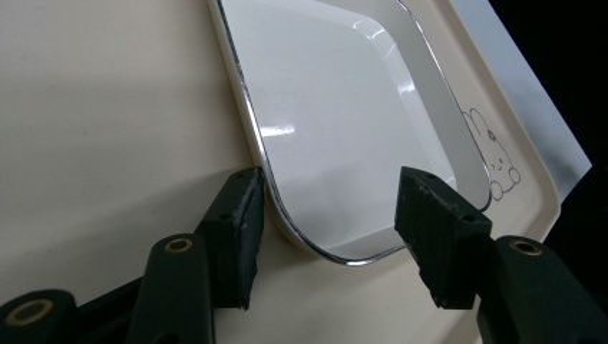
> Do you have the dish in sight? Yes or no?
yes
> Work out how far the point at column 248, row 317 is from the camera's viewpoint.
104 mm
